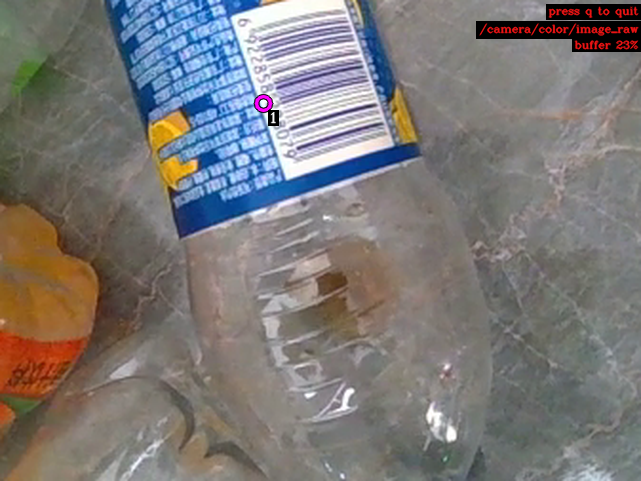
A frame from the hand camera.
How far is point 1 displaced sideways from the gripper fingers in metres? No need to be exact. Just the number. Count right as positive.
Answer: -0.01
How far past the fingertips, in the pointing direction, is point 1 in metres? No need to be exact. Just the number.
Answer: 0.07
